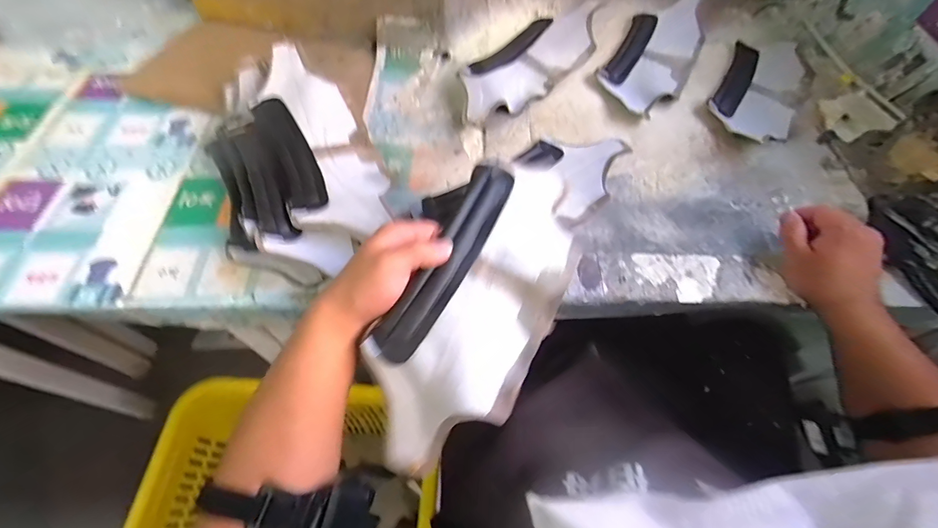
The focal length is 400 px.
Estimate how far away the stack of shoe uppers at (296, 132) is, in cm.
55.2
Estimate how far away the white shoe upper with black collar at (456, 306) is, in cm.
39.3
